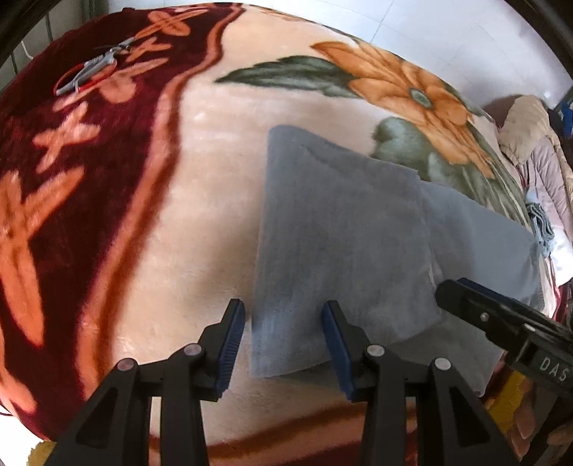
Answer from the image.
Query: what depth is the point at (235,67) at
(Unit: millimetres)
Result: Approx. 252 millimetres
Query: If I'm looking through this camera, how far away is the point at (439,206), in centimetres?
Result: Approx. 18.9 centimetres
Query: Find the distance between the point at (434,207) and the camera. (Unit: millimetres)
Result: Approx. 187 millimetres
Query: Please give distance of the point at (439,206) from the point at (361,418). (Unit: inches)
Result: Approx. 7.7 inches
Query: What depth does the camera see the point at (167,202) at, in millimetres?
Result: Approx. 137 millimetres
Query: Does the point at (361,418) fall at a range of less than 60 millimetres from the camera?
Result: Nope
